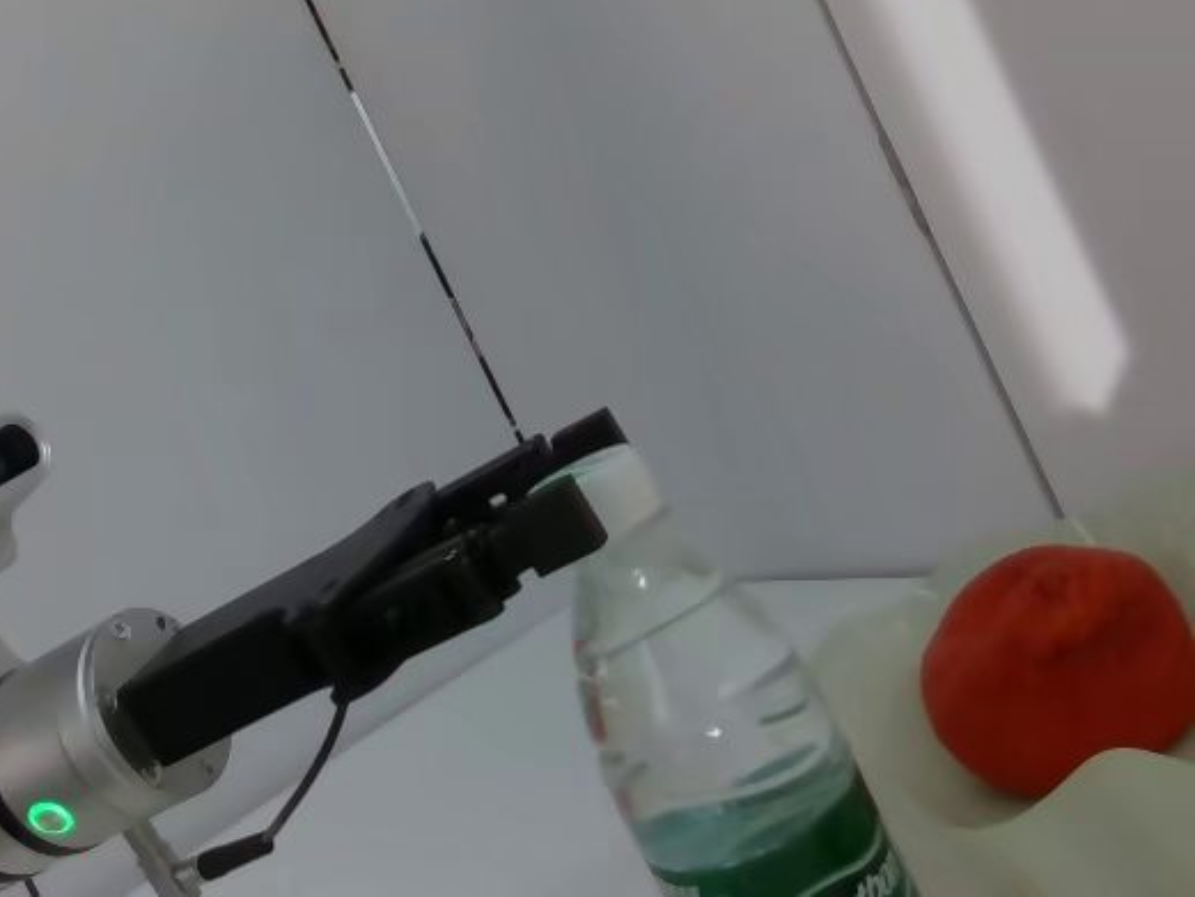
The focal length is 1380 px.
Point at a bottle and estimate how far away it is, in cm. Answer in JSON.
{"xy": [714, 716], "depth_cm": 33.6}
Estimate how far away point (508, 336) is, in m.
0.959
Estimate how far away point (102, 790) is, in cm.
37.7
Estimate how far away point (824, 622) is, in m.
0.714
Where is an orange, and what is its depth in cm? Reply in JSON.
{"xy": [1058, 668], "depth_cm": 43.6}
